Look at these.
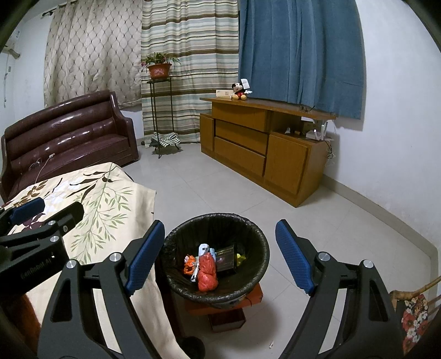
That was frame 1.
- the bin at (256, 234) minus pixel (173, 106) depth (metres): -1.681
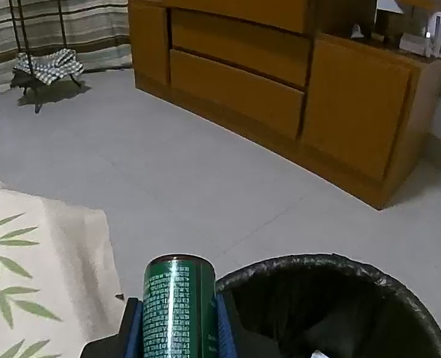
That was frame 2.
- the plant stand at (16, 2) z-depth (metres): 1.661
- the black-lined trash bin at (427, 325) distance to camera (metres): 0.268
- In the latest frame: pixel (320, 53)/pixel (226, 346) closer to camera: pixel (226, 346)
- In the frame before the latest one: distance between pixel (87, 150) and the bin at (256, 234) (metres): 1.893
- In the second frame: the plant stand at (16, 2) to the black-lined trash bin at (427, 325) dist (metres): 2.190
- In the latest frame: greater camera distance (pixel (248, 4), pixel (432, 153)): pixel (432, 153)
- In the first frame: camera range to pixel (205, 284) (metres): 0.326
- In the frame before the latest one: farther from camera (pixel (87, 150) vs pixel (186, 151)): pixel (186, 151)
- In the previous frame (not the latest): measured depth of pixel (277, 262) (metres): 0.799
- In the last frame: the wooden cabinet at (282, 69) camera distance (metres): 1.195
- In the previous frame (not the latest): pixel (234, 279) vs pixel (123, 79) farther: pixel (123, 79)
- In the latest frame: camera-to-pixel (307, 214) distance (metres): 1.135
